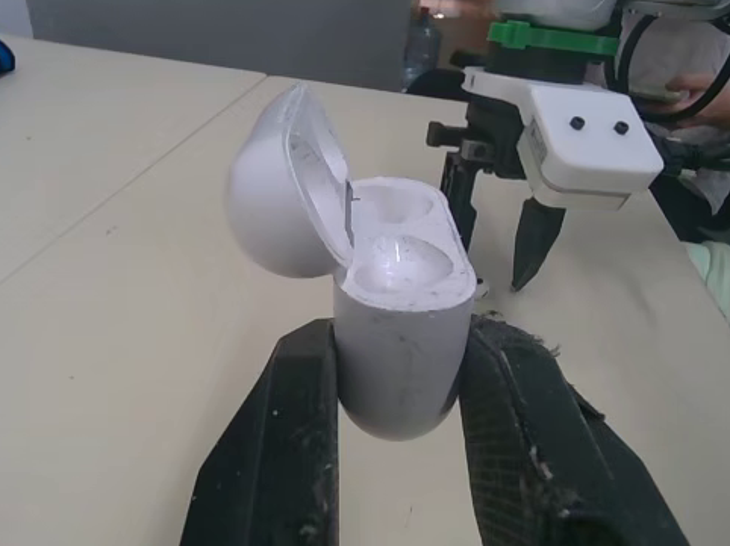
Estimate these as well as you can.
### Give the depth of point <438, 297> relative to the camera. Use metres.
0.079 metres

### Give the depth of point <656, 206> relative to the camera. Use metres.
0.445 metres

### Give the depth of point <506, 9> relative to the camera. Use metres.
0.260 metres

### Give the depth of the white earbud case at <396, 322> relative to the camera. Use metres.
0.077 metres

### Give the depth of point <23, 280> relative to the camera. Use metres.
0.283 metres

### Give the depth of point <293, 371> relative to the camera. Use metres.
0.078 metres

